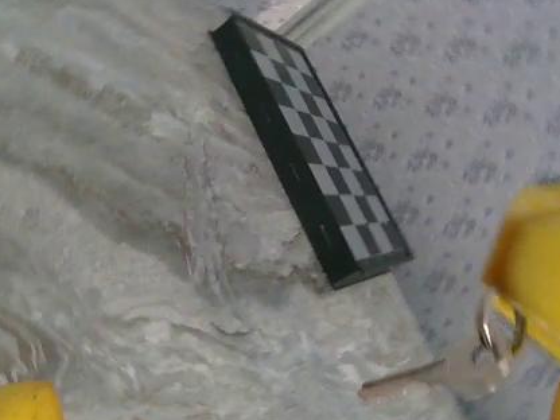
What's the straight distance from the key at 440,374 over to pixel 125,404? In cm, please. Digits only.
24.7

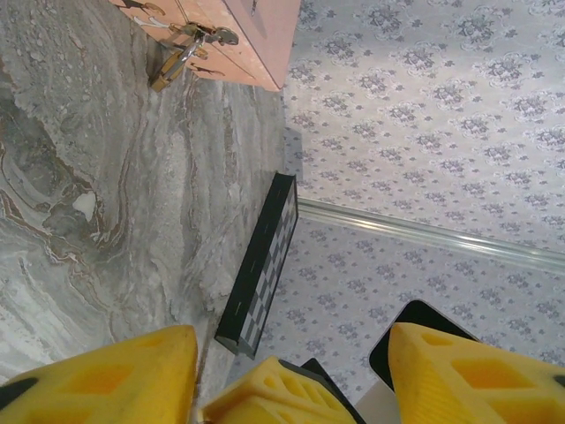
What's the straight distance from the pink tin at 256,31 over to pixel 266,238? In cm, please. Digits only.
44.7

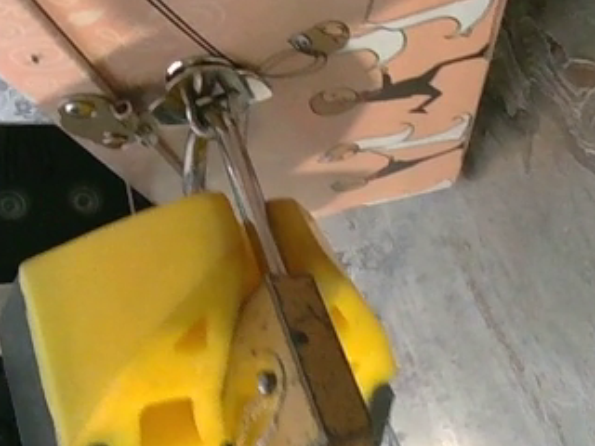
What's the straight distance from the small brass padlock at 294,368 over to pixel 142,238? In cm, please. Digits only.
3.3

